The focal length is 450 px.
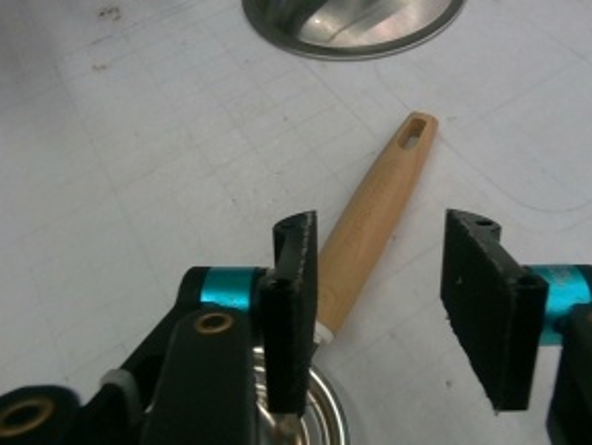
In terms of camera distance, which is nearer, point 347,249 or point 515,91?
point 347,249

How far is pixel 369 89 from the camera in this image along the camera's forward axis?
244 mm

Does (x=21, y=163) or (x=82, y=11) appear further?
(x=82, y=11)

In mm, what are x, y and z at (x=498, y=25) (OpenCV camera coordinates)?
(121, -117, 256)

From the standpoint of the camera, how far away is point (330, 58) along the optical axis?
0.259 meters

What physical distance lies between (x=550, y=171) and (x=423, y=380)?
0.383ft

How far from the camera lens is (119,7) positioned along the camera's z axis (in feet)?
1.050

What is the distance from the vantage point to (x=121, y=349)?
0.613 ft

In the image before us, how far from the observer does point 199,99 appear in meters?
0.259

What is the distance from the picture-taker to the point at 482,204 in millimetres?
197

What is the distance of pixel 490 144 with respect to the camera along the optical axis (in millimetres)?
213

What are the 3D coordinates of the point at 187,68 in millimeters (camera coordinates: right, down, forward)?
(-64, -92, 275)

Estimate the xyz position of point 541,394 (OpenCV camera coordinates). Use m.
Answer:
(0.089, 0.063, 0.153)

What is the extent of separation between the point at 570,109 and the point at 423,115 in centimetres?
7.9

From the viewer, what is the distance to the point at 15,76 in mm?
294

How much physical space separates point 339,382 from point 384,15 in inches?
8.42

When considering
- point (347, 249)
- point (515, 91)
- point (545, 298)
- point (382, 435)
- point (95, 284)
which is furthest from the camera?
point (515, 91)

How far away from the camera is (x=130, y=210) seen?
0.737 ft

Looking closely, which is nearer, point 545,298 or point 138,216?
point 545,298

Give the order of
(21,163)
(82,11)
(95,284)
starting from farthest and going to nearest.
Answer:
(82,11) > (21,163) > (95,284)

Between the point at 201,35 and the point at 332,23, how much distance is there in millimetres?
84

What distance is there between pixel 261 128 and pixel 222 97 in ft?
0.115

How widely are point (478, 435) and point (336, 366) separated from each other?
0.056 meters
